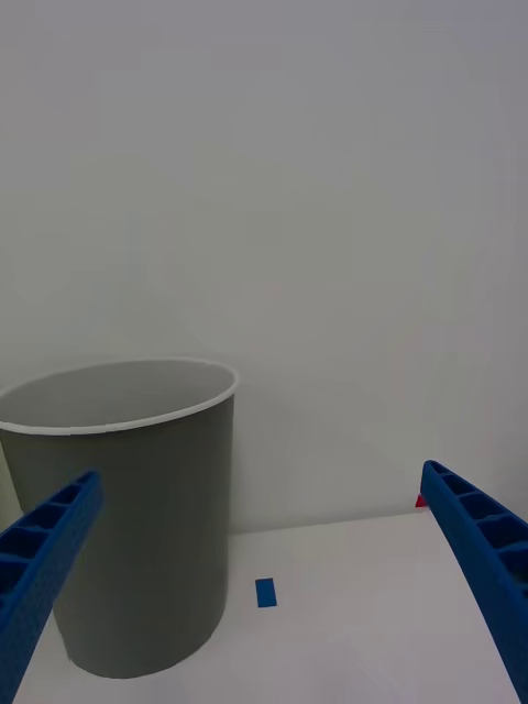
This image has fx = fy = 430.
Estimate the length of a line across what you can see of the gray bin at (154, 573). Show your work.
Actual span ≈ 28.3 cm
Opposite edges: (118, 362), (118, 677)
Span in the image = 677 - 362 = 315 px
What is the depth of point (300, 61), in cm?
42.4
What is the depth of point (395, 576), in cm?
45.7
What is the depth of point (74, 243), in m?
0.437
